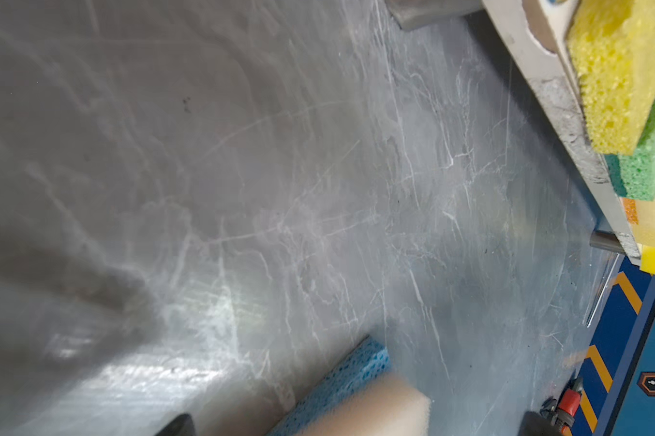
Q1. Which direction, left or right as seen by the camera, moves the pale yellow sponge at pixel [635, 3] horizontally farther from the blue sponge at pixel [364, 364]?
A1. right

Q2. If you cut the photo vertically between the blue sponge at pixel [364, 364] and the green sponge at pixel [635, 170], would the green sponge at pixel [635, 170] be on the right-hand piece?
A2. yes

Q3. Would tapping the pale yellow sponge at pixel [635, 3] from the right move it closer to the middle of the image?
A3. yes

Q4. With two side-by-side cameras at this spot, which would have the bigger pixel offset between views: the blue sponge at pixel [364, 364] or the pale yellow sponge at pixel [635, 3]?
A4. the pale yellow sponge

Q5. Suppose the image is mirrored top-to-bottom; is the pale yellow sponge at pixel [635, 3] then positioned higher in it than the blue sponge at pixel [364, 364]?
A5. no

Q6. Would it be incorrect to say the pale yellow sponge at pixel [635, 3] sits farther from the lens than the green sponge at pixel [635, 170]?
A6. yes

